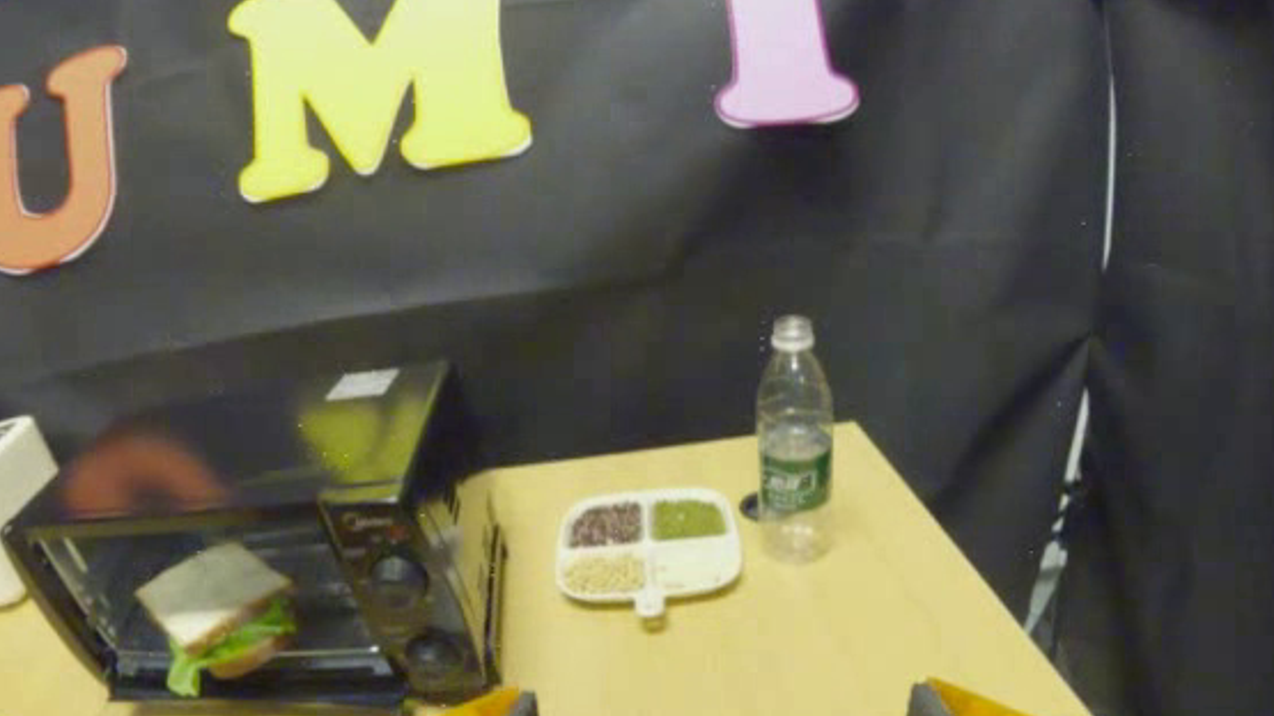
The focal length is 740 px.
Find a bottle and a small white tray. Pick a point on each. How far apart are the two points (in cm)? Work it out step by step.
Bottle: at (790, 393), depth ≈ 54.5 cm
Small white tray: at (689, 565), depth ≈ 59.1 cm
Gap in the image plane ≈ 17.4 cm
Depth gap = 59.1 - 54.5 = 4.6 cm
Total distance = √(gap in the image plane² + depth gap²) = √(17.4² + 4.6²) = 18.0 cm
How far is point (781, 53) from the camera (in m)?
0.703
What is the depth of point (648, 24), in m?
0.685
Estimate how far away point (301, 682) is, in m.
0.450
